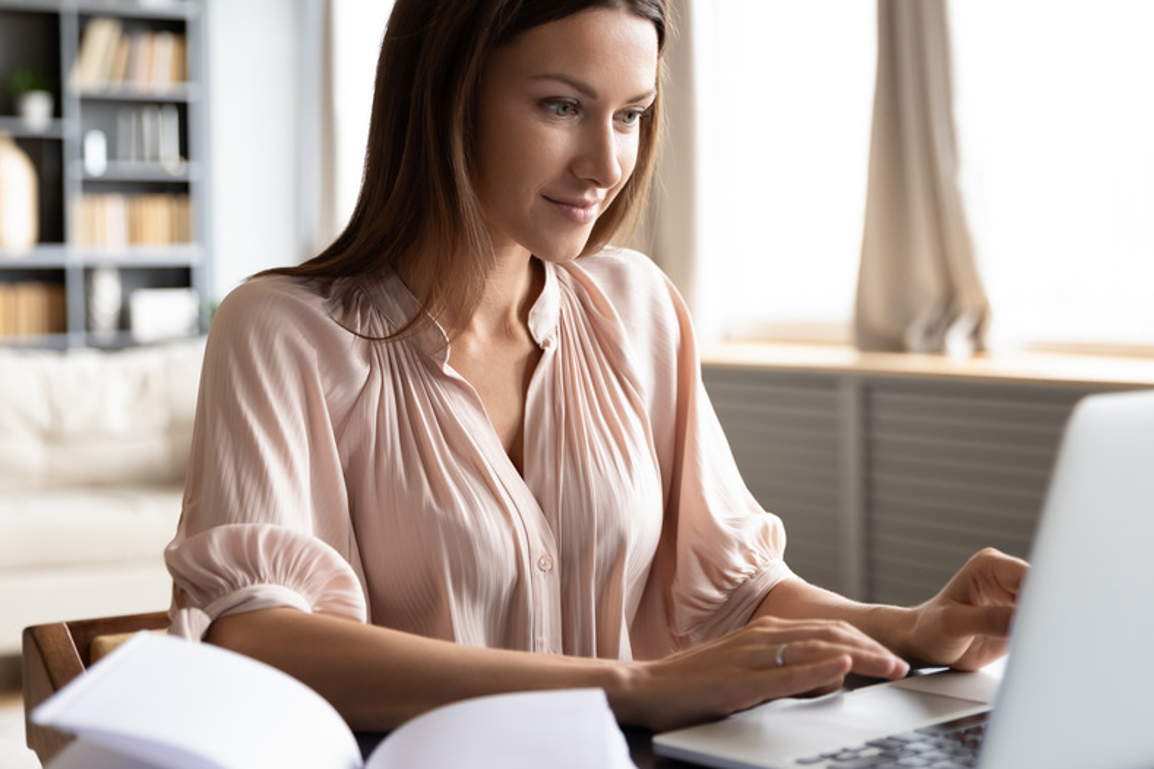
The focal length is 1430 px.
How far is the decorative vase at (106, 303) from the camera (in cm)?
619.1
